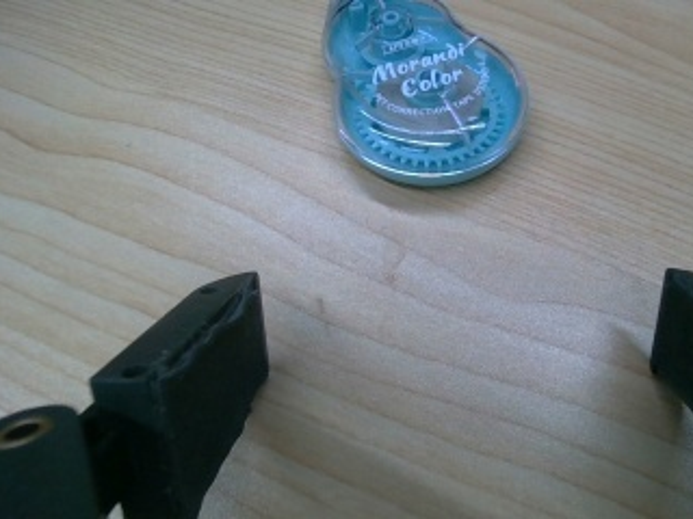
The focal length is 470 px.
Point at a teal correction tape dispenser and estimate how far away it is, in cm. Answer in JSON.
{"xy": [432, 87], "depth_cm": 12.2}
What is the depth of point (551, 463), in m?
0.09
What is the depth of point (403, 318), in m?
0.11
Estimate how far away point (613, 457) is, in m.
0.09
